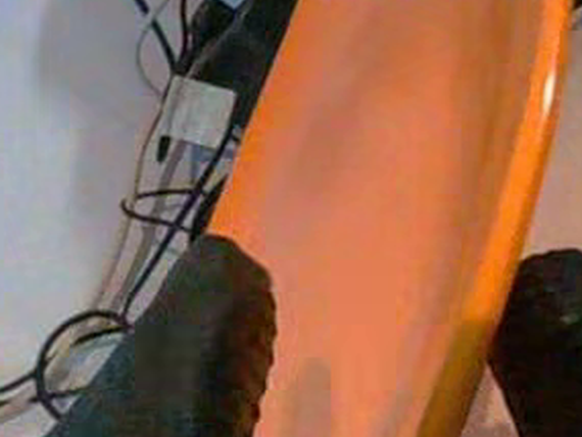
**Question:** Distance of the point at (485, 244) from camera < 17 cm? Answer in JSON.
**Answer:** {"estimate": true}

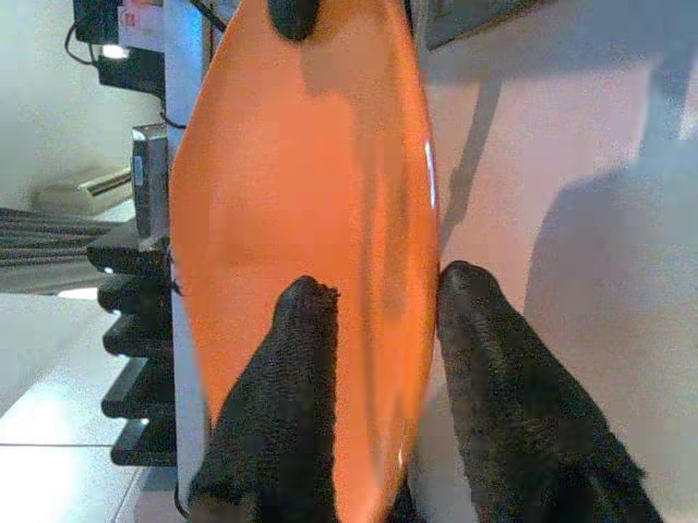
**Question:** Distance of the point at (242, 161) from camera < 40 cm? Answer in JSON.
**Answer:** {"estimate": true}

